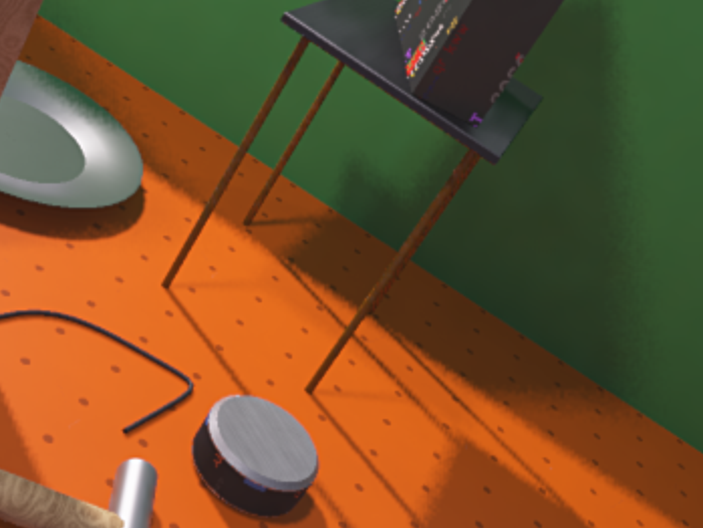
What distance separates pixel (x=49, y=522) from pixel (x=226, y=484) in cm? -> 13.7 cm.
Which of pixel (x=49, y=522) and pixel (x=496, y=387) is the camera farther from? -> Pixel (x=496, y=387).
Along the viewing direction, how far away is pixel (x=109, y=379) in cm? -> 74.4 cm.
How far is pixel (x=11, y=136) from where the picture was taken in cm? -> 91.9 cm.
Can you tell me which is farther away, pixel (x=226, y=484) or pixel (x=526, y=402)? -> Pixel (x=526, y=402).
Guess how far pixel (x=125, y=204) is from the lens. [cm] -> 93.9 cm.
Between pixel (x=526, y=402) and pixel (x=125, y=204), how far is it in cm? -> 42.6 cm.
